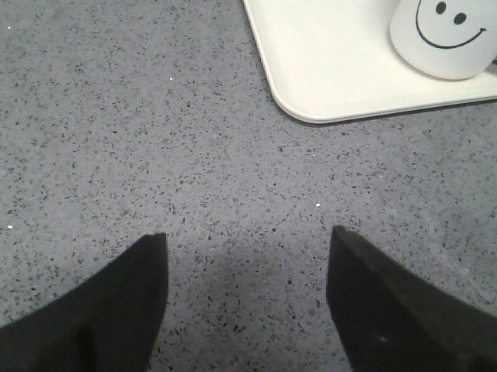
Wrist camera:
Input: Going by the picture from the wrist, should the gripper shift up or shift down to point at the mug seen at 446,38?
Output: up
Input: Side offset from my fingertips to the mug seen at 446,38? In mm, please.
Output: right 140 mm
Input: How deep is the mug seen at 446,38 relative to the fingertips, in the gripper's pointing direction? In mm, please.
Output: 185 mm
